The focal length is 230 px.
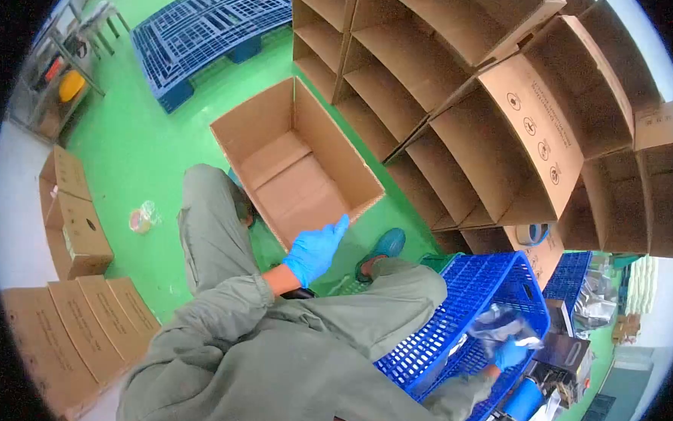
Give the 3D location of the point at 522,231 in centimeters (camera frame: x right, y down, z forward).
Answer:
(58.0, 6.3, 55.5)

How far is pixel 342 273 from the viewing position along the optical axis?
0.944 meters

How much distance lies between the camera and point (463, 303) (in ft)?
1.747

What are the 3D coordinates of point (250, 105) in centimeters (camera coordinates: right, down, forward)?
(-20.6, -25.0, 48.6)

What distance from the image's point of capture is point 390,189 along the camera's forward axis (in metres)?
1.001

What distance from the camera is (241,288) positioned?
349mm

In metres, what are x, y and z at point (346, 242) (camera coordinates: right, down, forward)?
(0.042, 0.129, 0.935)

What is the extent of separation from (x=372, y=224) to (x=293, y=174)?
40.3 centimetres

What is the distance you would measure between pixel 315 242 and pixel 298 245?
3.4 centimetres

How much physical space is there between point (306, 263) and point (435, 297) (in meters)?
0.305

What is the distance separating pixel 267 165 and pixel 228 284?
48.5 cm

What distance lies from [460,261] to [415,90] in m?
0.595

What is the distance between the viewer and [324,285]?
3.049 ft

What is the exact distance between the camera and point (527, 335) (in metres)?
0.428

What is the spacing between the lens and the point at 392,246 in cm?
92.8

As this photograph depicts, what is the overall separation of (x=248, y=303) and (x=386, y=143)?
793 mm

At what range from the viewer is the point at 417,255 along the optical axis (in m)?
1.014

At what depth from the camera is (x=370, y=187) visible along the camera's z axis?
0.779 metres
